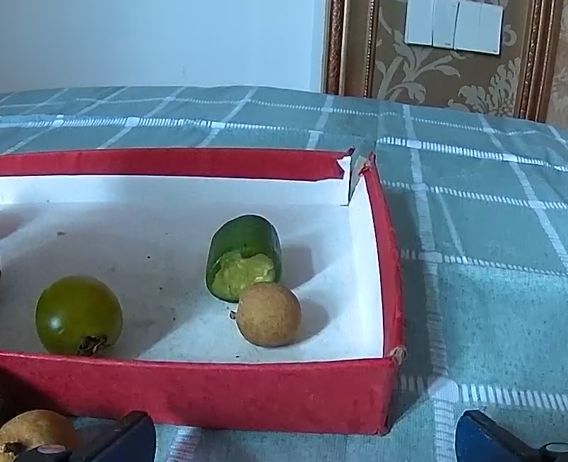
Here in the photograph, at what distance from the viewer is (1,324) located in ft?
0.706

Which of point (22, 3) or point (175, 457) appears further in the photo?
point (22, 3)

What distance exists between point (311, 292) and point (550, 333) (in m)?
0.117

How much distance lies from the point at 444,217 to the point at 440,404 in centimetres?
17.1

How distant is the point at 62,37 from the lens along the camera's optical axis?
849 millimetres

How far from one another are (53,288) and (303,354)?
102 mm

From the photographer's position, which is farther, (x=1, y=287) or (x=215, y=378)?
(x=1, y=287)

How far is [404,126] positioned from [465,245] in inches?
9.87

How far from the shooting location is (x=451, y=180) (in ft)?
1.282

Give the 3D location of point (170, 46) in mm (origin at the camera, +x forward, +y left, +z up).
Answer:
(874, 198, 325)

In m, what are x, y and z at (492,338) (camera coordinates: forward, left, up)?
(0.220, -0.093, -0.046)

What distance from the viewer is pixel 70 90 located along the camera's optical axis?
0.664m

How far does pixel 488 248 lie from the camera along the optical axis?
0.296 m

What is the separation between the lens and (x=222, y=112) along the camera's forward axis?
1.758 ft

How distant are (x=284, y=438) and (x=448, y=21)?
812 millimetres

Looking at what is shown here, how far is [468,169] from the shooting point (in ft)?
1.369

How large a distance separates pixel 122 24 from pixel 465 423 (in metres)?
0.903

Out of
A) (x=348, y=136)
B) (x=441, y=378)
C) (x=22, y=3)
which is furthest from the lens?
(x=22, y=3)

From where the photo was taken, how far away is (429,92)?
0.859 m

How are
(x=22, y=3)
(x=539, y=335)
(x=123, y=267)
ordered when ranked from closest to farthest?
1. (x=539, y=335)
2. (x=123, y=267)
3. (x=22, y=3)

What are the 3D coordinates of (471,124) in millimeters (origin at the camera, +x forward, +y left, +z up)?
(542, -201, 119)

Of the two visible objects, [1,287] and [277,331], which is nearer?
[277,331]

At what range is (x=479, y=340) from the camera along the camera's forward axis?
21.8cm
